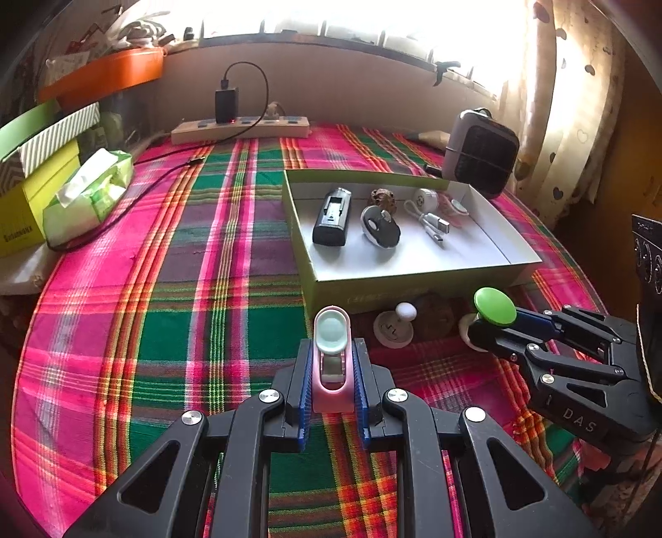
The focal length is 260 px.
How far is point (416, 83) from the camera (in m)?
0.469
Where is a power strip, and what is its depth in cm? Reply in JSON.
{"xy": [290, 126], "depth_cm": 38.0}
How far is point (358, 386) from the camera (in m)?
0.089
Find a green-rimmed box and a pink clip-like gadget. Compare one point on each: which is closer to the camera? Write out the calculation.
Green-rimmed box: pixel (486, 232), depth ≈ 27.3 cm
Pink clip-like gadget: pixel (332, 335), depth ≈ 11.2 cm
Comparison: 11.2 < 27.3
Answer: pink clip-like gadget
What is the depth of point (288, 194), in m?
0.202
